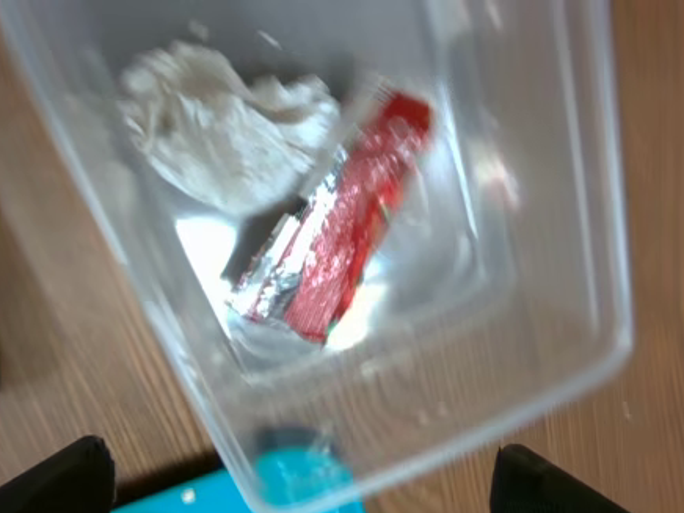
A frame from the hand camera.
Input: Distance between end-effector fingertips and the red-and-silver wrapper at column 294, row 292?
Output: Approx. 166 mm
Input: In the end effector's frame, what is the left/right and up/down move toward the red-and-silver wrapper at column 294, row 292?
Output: Left: 5 mm, down: 45 mm
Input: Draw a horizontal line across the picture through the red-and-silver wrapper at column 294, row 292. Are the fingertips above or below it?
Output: Below
